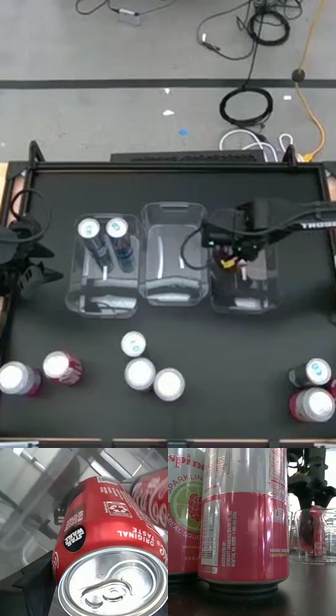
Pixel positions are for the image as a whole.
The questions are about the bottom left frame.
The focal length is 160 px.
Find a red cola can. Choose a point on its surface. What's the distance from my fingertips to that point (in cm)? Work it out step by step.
Where the fingertips would meet: at (108, 555), depth ≈ 10.9 cm
Red cola can: at (106, 537), depth ≈ 6.6 cm
Forward = object depth - fingertip depth = 6.6 - 10.9 = -4.3 cm
Right of the fingertips ≈ -0.5 cm
Down from the fingertips ≈ -1.5 cm
Straight-line distance = √(forward² + right² + down²) = √((-4.3)² + (-0.5)² + (-1.5)²) = 4.6 cm
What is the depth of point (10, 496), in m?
0.20
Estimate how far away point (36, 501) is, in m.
0.21
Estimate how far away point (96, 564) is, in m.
0.07
